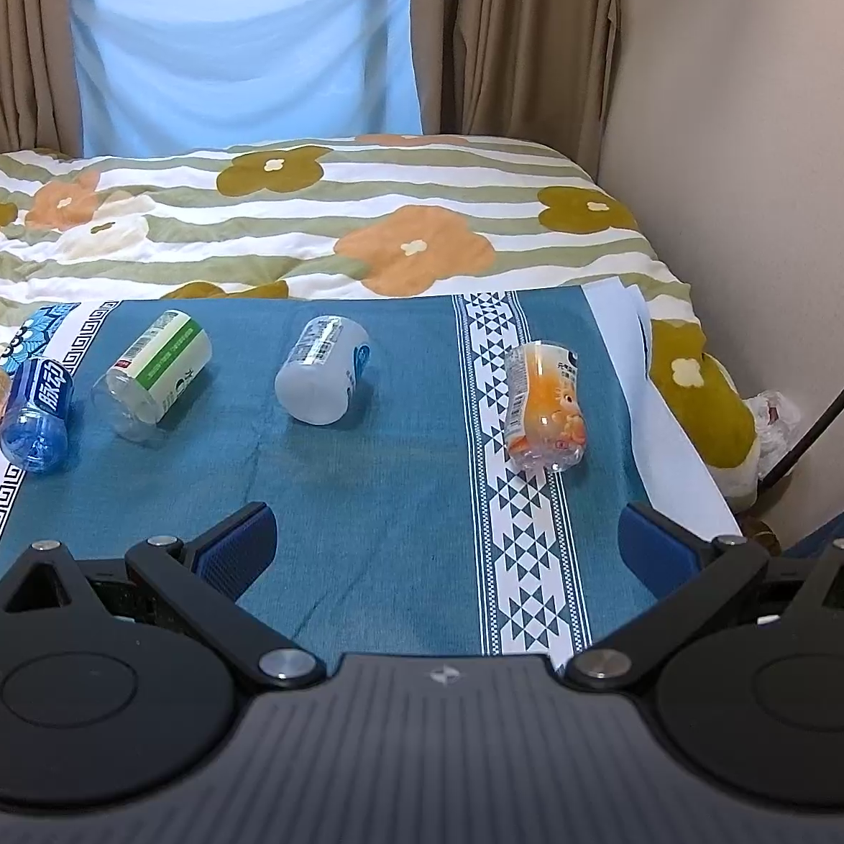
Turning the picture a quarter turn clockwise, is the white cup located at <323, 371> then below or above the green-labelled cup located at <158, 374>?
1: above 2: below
2
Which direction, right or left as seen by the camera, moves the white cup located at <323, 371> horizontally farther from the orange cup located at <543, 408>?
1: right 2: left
2
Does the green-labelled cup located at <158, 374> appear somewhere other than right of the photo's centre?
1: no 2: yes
2
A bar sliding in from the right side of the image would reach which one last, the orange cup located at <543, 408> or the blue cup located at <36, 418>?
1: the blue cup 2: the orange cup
1
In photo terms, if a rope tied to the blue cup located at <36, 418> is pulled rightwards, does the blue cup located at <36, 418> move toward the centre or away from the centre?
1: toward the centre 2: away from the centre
1
